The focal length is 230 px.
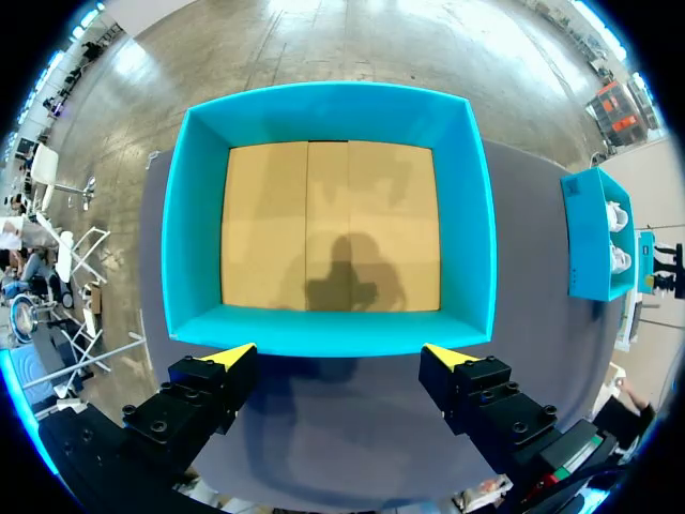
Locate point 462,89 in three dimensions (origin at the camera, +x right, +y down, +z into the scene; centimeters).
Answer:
(88.2, -124.9, 109.5)

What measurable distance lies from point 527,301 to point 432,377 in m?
0.426

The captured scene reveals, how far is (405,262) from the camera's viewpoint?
336 millimetres

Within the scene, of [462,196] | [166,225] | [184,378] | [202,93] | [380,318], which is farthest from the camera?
[202,93]

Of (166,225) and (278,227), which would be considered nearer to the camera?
(166,225)

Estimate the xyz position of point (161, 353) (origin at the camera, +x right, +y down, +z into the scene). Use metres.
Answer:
(-0.383, 0.195, 0.340)

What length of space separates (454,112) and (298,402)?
514 mm

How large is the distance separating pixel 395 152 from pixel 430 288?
22.8cm

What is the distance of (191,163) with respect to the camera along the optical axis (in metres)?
0.232

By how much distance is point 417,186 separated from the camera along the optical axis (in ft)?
1.101

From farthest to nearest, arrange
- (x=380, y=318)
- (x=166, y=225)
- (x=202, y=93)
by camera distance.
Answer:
(x=202, y=93) → (x=380, y=318) → (x=166, y=225)

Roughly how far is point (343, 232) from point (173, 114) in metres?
1.775

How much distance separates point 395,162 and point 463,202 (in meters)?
0.136

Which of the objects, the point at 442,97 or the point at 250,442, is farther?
the point at 250,442

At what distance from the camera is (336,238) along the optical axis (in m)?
0.336

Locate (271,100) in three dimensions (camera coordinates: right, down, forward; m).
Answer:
(-0.087, -0.204, 0.222)

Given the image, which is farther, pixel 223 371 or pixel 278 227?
pixel 278 227

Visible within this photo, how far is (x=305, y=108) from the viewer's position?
24.7 centimetres

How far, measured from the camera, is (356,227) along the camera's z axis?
33.6cm

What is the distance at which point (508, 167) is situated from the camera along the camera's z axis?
1.126 ft

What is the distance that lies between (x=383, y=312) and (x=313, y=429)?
27.0cm

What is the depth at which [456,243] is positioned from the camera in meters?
0.284

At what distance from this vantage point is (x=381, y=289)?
13.23 inches
